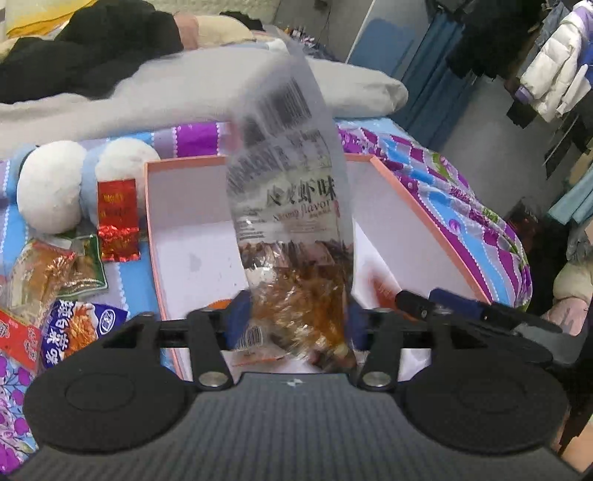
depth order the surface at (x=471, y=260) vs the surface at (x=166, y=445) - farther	The surface at (x=471, y=260).
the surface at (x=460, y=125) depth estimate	192.5 centimetres.
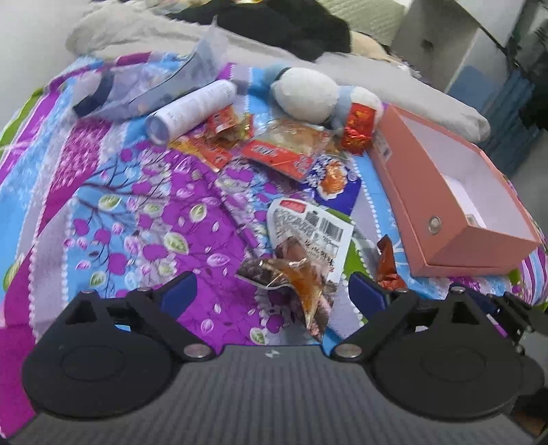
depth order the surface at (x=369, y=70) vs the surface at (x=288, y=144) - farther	The surface at (x=369, y=70).
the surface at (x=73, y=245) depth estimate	19.9 centimetres.
